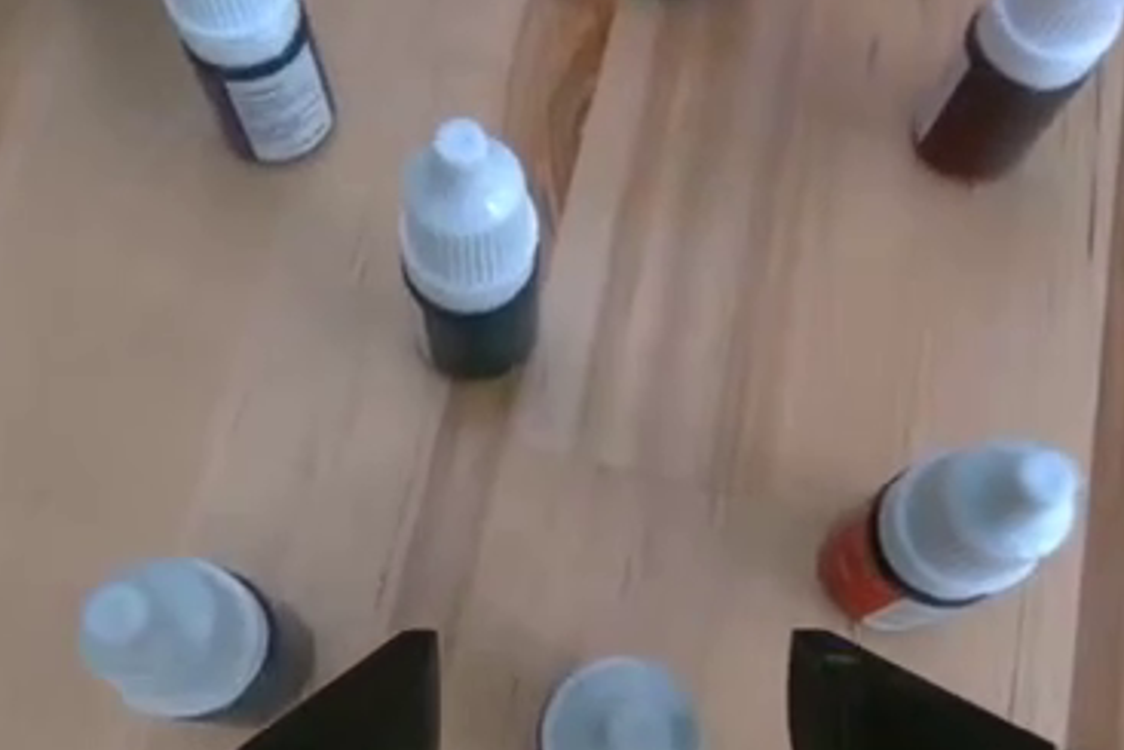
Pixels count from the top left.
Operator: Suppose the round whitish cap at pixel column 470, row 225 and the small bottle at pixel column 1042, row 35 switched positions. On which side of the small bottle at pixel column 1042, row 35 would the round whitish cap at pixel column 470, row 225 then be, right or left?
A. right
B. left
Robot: A
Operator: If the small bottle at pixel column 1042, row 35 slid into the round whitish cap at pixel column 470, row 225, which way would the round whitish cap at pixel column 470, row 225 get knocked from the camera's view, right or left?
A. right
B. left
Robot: B
